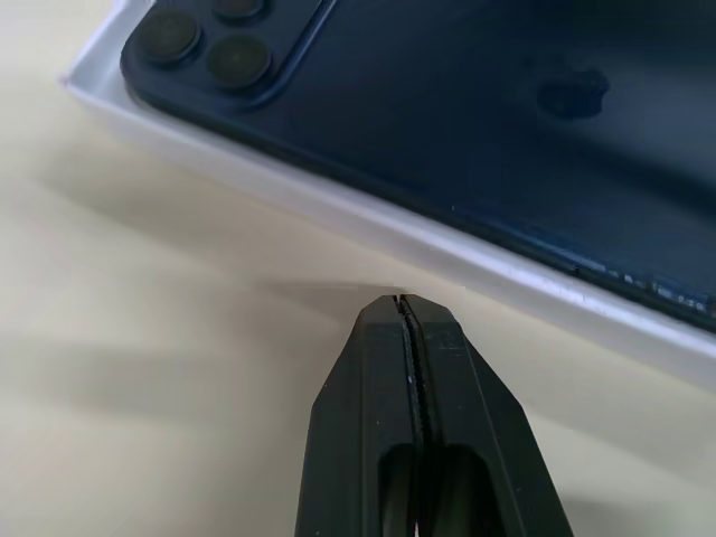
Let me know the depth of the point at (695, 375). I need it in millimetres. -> 90
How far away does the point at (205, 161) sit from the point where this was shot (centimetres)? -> 9.7
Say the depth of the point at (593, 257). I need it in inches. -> 3.2
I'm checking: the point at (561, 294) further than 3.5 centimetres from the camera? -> yes
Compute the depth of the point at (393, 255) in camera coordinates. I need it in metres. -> 0.099
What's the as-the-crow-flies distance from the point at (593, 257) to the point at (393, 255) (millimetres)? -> 40
